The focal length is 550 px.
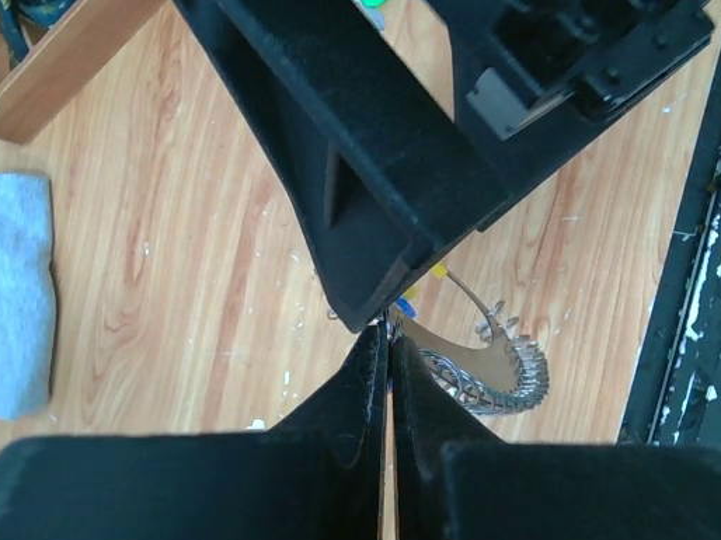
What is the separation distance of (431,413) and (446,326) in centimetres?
25.6

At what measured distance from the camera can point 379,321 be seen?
145mm

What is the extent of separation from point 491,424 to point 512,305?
2.90 inches

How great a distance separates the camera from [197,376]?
40.7 centimetres

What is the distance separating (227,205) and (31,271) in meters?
0.17

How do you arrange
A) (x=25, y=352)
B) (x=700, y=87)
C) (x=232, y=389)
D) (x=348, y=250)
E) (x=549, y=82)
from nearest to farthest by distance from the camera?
(x=549, y=82) → (x=348, y=250) → (x=700, y=87) → (x=232, y=389) → (x=25, y=352)

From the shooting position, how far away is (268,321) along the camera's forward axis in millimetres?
387

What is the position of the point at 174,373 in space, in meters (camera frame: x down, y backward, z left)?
(0.077, -0.415, 0.138)

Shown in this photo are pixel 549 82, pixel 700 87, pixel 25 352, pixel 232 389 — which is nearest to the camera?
pixel 549 82

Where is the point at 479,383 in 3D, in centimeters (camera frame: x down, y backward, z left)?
(3.6, -17.2, -3.8)

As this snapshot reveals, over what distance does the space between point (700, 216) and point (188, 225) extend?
338 millimetres

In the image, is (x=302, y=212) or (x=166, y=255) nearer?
(x=302, y=212)

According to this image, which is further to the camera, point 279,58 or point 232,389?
point 232,389

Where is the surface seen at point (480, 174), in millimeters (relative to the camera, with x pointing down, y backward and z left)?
(-15, -87, -19)

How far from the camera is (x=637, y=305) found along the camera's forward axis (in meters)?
0.30

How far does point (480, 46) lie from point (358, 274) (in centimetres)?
6.5

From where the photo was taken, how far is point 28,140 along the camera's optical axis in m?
0.47

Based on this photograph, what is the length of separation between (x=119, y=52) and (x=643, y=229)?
406mm

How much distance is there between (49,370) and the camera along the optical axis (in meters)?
0.46

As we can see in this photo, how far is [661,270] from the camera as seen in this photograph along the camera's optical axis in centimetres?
29.6

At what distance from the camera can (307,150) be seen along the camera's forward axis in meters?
0.12

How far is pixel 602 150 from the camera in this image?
30.8 centimetres

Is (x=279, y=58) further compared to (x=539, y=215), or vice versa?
(x=539, y=215)
